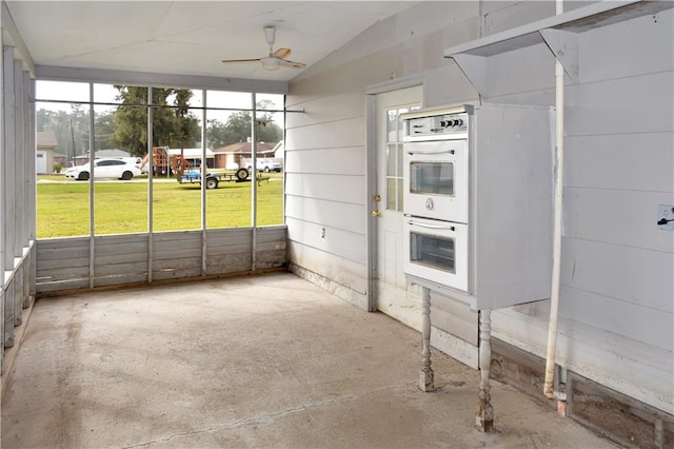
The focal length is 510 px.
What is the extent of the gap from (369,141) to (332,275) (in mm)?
1697

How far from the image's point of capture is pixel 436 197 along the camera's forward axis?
2.95m

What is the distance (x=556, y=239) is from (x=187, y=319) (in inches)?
137

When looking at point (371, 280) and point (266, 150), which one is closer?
point (371, 280)

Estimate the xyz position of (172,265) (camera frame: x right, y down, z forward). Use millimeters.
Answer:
(-2120, 522, 6516)

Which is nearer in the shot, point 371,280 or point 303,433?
point 303,433

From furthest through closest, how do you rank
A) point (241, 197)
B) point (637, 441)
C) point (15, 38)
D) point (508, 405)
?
point (241, 197), point (15, 38), point (508, 405), point (637, 441)

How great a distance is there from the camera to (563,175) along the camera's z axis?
2902 millimetres

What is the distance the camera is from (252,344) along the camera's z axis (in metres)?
4.24

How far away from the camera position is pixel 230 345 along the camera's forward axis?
13.8ft

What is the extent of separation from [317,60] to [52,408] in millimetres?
4478

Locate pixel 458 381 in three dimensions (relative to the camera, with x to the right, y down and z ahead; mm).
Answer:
(841, 1081, 3502)

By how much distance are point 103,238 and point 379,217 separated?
3.41m

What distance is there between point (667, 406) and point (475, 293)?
39.7 inches

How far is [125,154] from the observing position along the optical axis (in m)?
6.52

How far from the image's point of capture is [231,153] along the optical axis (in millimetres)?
7098

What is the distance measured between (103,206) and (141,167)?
732mm

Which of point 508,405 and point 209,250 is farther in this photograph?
point 209,250

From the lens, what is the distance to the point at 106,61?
18.4 ft

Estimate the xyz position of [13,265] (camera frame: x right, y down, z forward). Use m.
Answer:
(-2.70, 0.34, 4.23)

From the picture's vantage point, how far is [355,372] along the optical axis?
3641mm

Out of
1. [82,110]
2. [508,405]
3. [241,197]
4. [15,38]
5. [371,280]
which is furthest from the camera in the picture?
[241,197]

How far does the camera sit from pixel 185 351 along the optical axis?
160 inches
